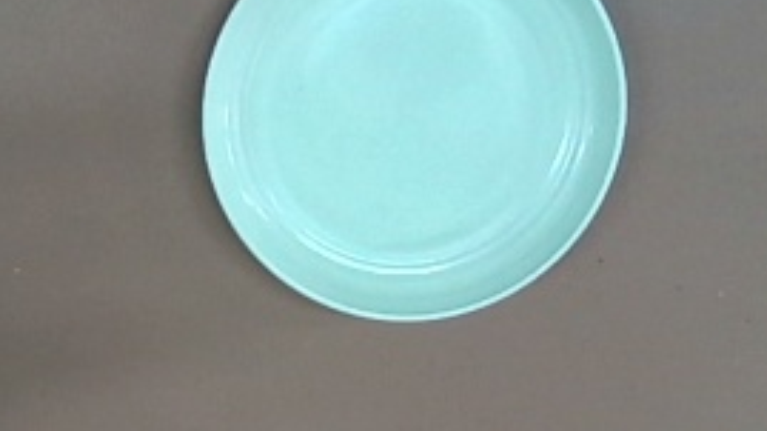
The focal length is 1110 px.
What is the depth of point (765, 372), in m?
0.585
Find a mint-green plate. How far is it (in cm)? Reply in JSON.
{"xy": [417, 72], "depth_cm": 52.7}
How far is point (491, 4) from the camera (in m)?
0.516
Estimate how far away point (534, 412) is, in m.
0.587
